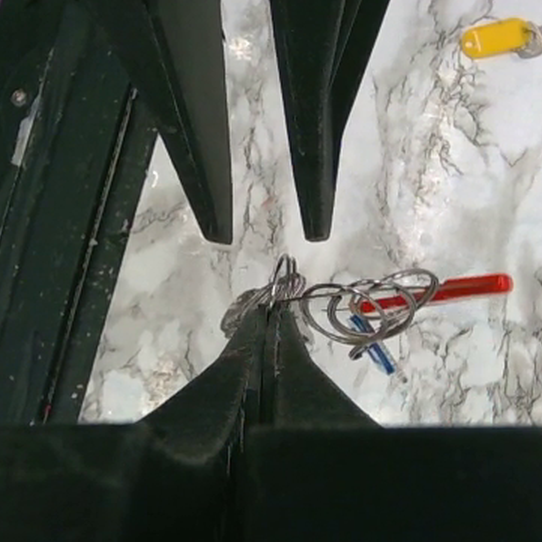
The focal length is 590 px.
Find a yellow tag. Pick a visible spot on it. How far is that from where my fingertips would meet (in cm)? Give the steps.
Where the fingertips would meet: at (271, 324), depth ≈ 14.9 cm
Yellow tag: at (503, 36), depth ≈ 41.7 cm
Ahead = object depth − fingertip depth = 41.7 − 14.9 = 26.8 cm
Right of the fingertips ≈ 15.4 cm
Down from the fingertips ≈ -16.9 cm
Distance = √(ahead² + right² + down²) = √(26.8² + 15.4² + (-16.9)²) = 35.2 cm
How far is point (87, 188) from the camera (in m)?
0.43
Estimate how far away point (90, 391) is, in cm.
40.9
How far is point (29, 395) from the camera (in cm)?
41.3
